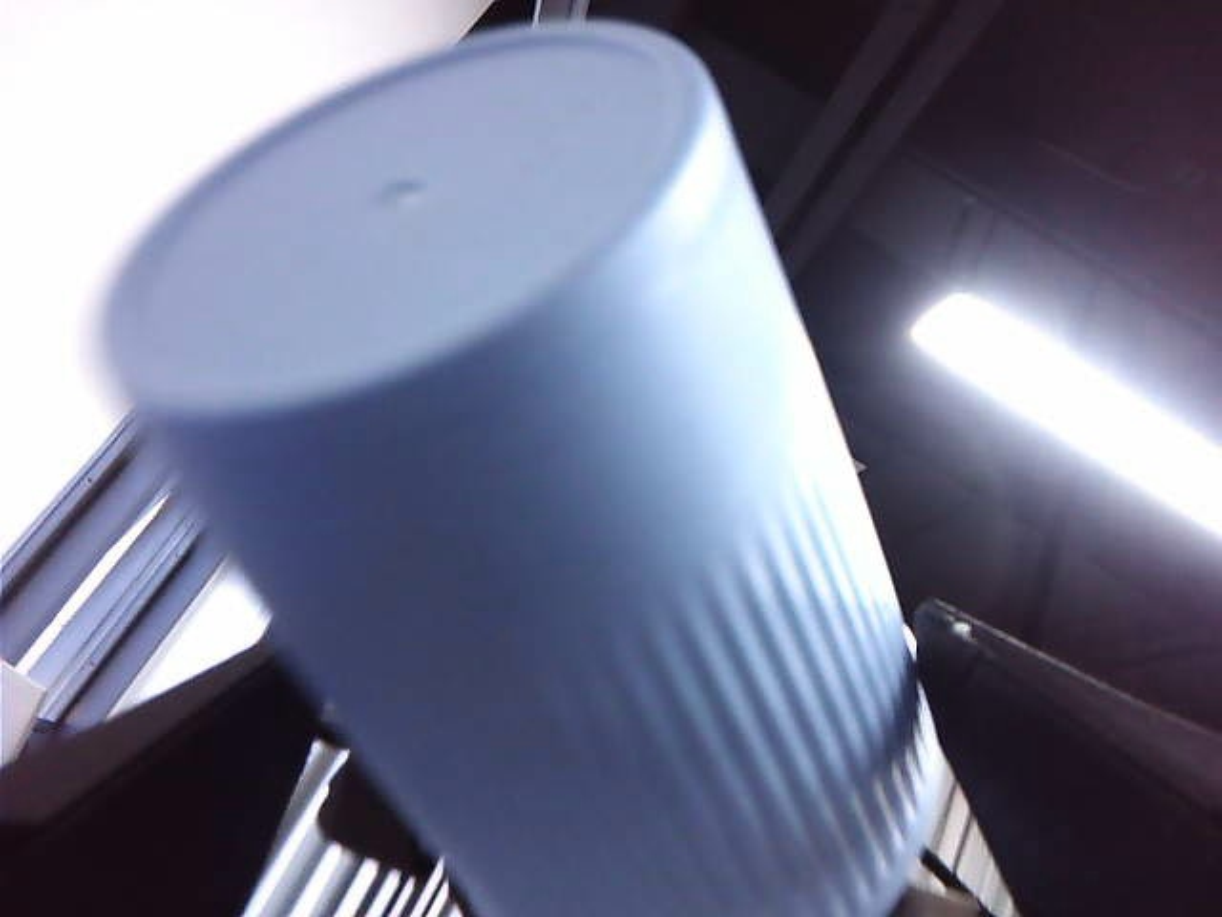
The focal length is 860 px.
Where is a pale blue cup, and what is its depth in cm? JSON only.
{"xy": [537, 497], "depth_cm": 7.4}
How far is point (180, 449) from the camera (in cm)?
7.4
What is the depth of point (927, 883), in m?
0.154
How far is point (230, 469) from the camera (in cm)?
7.3
